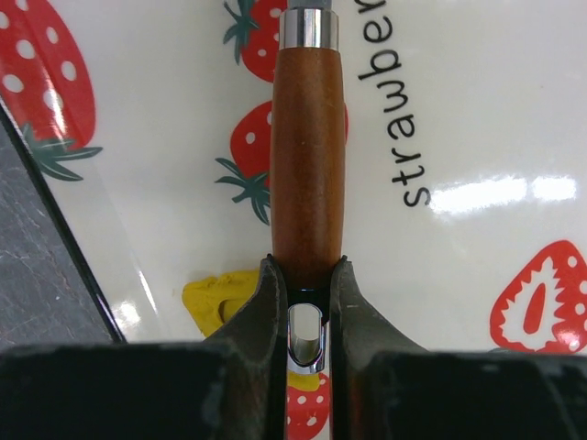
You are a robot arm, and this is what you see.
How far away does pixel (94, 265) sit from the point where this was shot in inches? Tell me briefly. 8.4 in from the camera.
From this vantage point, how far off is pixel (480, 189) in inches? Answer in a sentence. I'd estimate 6.4 in.
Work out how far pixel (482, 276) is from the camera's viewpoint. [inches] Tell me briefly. 6.9 in or so.
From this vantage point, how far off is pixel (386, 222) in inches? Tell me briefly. About 6.8 in from the camera.
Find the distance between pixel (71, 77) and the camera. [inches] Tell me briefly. 7.1 in, roughly.
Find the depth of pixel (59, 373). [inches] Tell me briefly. 1.3 in from the camera.
